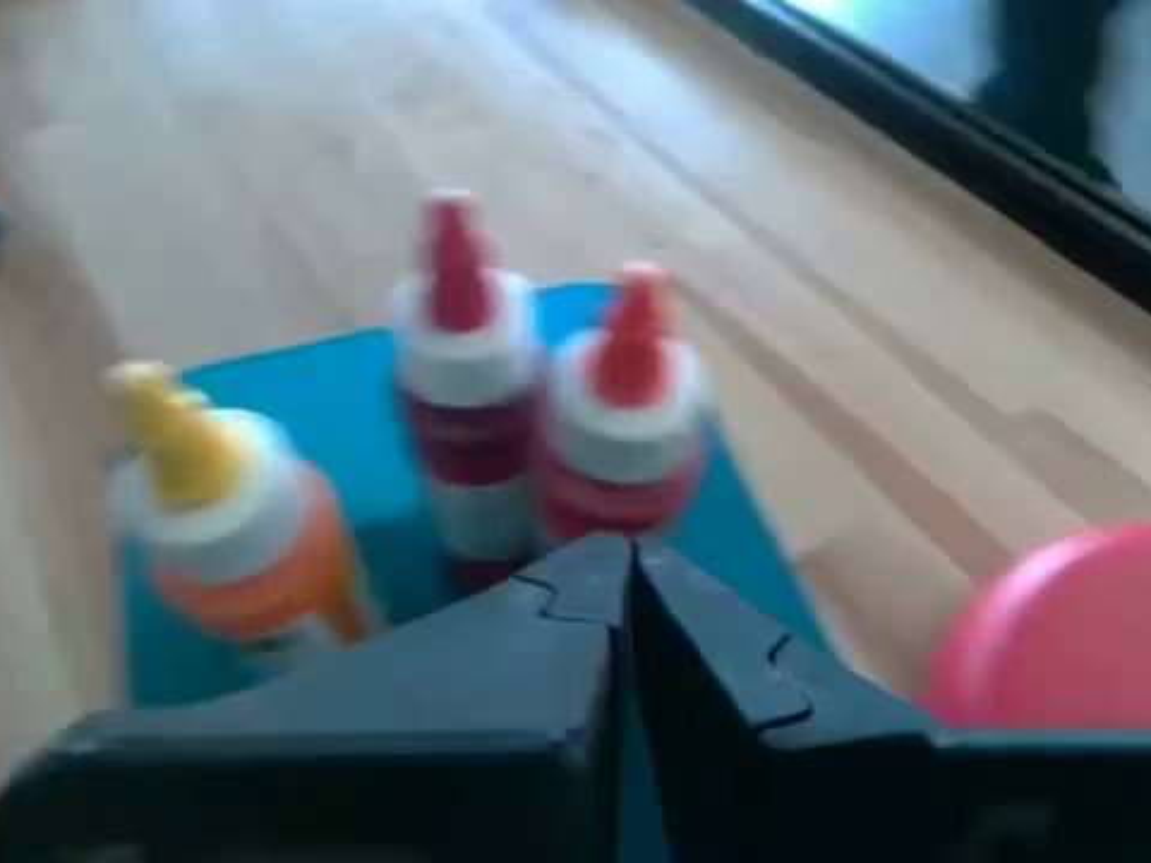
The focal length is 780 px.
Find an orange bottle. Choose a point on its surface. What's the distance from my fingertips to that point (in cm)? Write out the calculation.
Where the fingertips would meet: pixel (637, 562), depth ≈ 10.9 cm
Orange bottle: pixel (224, 502), depth ≈ 12.7 cm
Ahead = object depth - fingertip depth = 12.7 - 10.9 = 1.8 cm
Right of the fingertips ≈ -6.6 cm
Down from the fingertips ≈ -0.7 cm
Straight-line distance = √(ahead² + right² + down²) = √(1.8² + (-6.6)² + (-0.7)²) = 6.9 cm
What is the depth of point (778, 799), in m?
0.05
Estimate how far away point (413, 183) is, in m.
0.33
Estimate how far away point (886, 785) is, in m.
0.04
